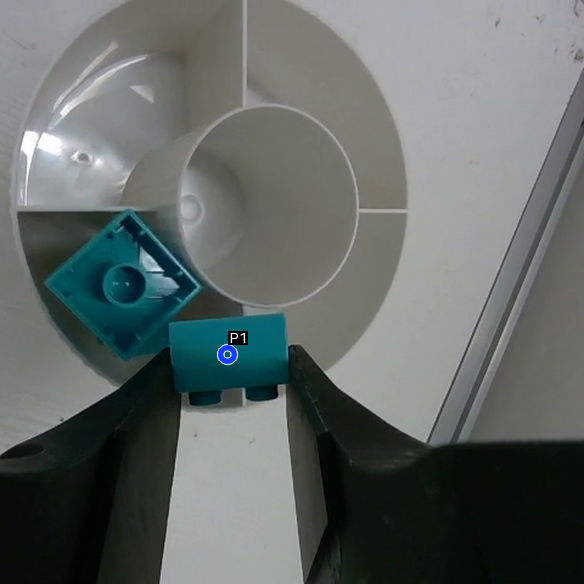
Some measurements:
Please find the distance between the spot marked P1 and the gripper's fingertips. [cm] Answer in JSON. {"result_cm": 1.5}
